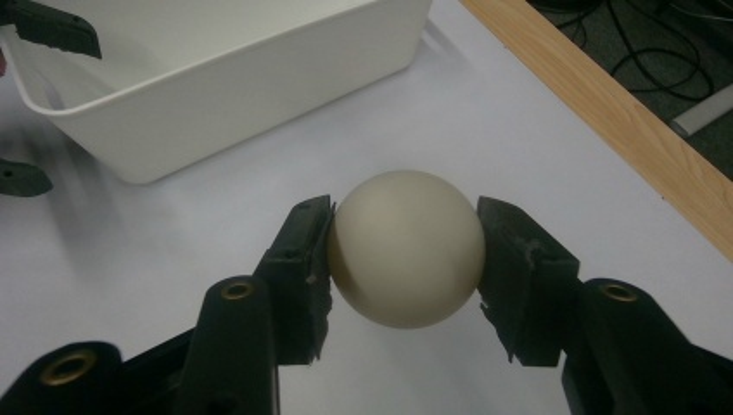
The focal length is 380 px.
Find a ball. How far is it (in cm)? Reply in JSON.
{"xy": [407, 251], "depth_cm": 8.4}
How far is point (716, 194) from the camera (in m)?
0.346
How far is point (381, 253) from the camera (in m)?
0.085
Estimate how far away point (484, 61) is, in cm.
36.5
